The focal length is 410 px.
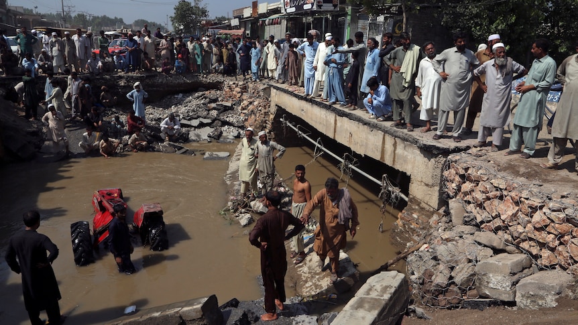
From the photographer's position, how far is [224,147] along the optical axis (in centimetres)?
1412

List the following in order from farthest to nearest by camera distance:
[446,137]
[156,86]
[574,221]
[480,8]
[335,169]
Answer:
[156,86] → [480,8] → [335,169] → [446,137] → [574,221]

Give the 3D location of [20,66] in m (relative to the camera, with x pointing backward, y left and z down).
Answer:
(-15.17, 10.03, -3.61)

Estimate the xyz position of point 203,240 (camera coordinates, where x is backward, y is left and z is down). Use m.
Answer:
(-7.44, 1.57, 1.44)

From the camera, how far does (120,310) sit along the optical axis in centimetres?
551

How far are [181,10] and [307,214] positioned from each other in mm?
44030

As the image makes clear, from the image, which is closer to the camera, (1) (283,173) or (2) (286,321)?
(2) (286,321)

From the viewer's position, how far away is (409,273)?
216 inches

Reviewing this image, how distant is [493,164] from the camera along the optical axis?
18.6 feet

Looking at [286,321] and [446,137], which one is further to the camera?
[446,137]

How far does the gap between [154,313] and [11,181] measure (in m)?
8.03

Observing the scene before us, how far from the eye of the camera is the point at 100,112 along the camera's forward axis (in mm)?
13359

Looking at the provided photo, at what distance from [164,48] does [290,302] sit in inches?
590

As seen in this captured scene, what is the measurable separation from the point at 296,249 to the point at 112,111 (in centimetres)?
1302

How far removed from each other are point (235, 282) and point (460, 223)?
134 inches

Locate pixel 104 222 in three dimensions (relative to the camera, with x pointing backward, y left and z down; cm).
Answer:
(-682, 310, 101)

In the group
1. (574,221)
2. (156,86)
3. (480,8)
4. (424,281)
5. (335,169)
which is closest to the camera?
(574,221)

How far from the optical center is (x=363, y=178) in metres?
10.5

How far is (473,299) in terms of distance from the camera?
4.40m

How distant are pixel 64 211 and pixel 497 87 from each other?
27.7 ft

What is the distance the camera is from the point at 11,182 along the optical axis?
10.2 meters

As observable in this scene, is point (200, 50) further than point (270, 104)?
Yes

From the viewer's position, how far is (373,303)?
3936mm
